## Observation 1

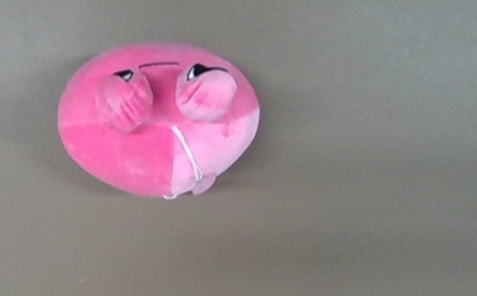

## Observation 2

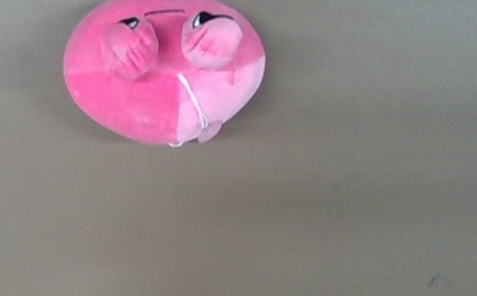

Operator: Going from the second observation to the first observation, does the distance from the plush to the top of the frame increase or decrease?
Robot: increase
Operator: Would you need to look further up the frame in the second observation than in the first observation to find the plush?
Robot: yes
